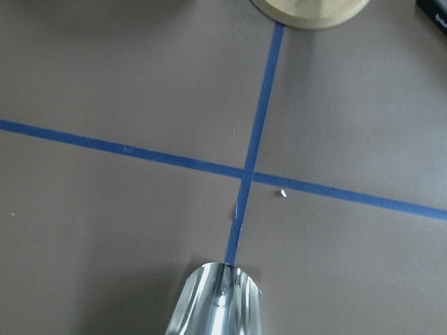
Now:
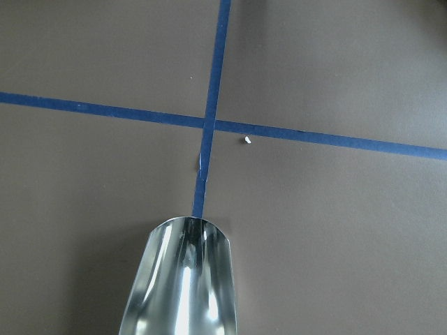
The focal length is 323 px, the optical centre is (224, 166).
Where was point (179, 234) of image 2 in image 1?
[213, 279]
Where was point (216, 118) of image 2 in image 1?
[255, 170]
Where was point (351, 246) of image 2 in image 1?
[375, 303]
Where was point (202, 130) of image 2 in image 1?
[241, 180]
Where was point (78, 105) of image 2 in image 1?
[125, 148]
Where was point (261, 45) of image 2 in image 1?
[302, 103]
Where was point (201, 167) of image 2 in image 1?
[237, 216]
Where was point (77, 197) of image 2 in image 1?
[116, 236]
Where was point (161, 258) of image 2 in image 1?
[196, 300]
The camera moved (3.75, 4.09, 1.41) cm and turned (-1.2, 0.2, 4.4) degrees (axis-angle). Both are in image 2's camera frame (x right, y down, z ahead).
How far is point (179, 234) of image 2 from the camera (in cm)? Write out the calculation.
In image 1: (213, 279)
Lens distortion: small
With the camera's turn undone = (213, 279) rotated by (1.2, -0.2, -4.4) degrees = (220, 272)
Parallax in x = 220 - 179 = 41 px
Pixels from centre = 220 - 224 = -4 px
Depth = (focal length * move right - pixels from centre * move ahead) / parallax = (323 * 3.75 - (-4) * 1.41) / 41 = (1211.25 - (-5.64)) / 41 = 1216.89 / 41 = 29.7 cm
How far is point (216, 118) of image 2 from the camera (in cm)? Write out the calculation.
In image 1: (255, 170)
Lens distortion: small
With the camera's turn undone = (255, 170) rotated by (1.2, -0.2, -4.4) degrees = (254, 161)
Parallax in y = 161 - 118 = 43 px
Pixels from centre = 161 - 166 = -5 px
Depth = (focal length * move down - pixels from centre * move ahead) / parallax = (323 * 4.09 - (-5) * 1.41) / 43 = (1321.07 - (-7.05)) / 43 = 1328.12 / 43 = 30.9 cm
